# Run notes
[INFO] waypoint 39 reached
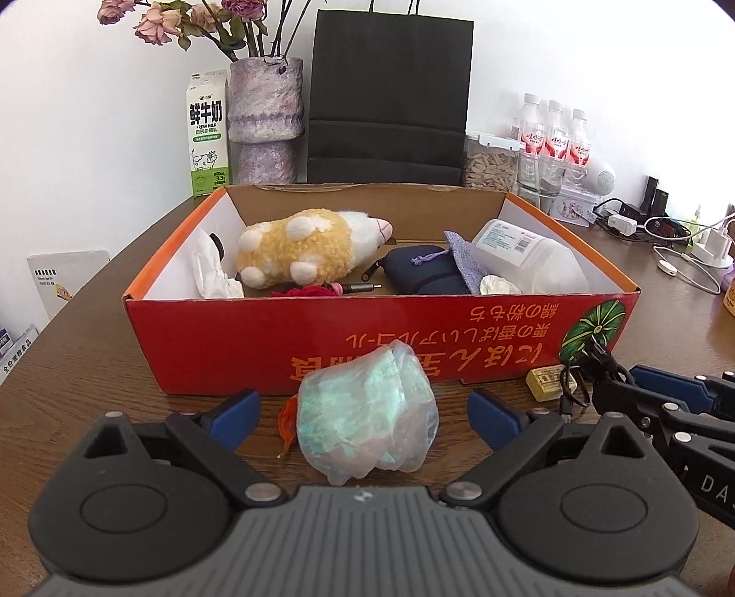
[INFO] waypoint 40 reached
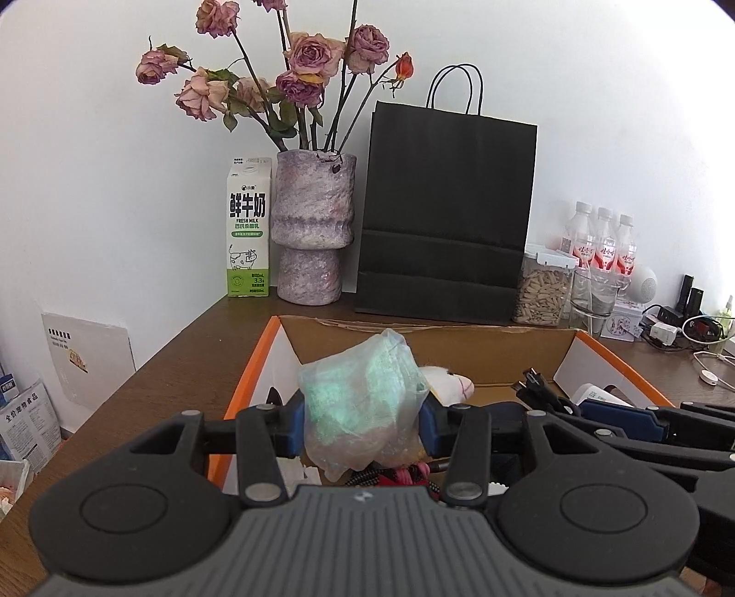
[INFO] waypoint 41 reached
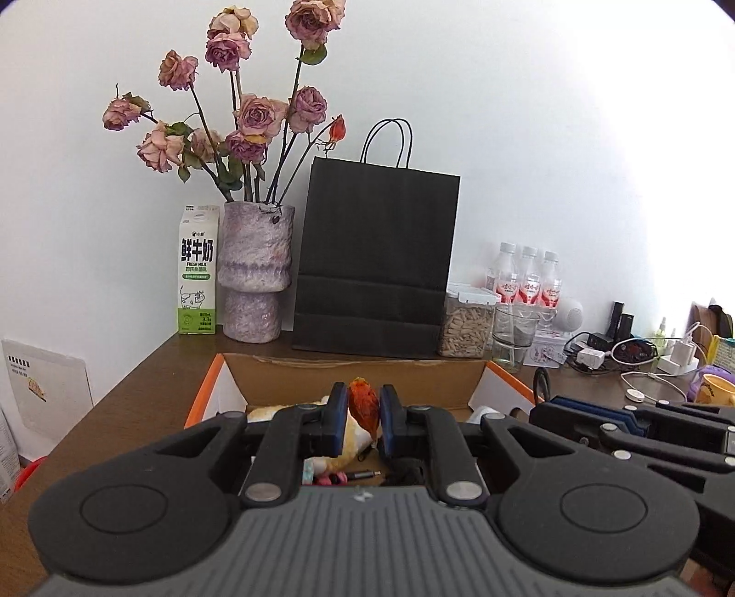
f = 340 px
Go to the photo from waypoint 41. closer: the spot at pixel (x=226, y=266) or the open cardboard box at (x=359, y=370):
The open cardboard box at (x=359, y=370).
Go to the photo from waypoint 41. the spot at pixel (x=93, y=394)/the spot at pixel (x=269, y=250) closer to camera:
The spot at pixel (x=269, y=250).
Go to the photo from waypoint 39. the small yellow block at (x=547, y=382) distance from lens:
0.194 m.
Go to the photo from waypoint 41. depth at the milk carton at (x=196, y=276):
0.548 m.
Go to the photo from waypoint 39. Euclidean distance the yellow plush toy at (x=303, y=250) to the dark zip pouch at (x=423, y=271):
0.094 m.
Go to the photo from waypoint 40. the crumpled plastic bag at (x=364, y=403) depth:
0.129 m.
